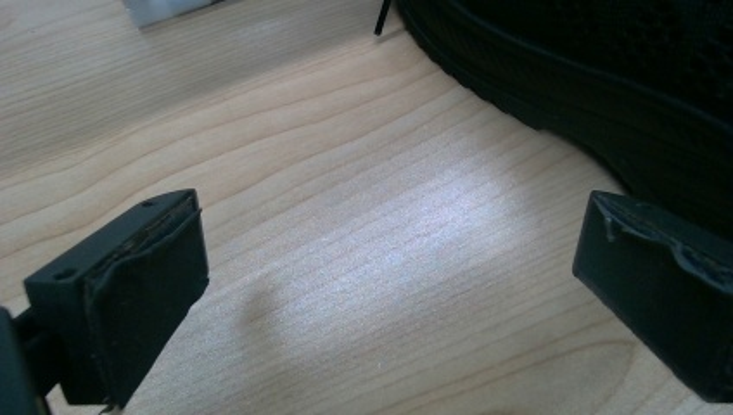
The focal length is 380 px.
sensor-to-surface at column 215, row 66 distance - 159 millimeters
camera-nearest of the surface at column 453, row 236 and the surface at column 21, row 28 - The surface at column 453, row 236
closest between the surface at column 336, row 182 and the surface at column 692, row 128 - The surface at column 692, row 128
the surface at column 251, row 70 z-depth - 158 millimeters
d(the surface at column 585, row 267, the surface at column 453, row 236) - 44 millimeters
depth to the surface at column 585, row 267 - 86 millimeters
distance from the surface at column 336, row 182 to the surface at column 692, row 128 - 104 millimeters
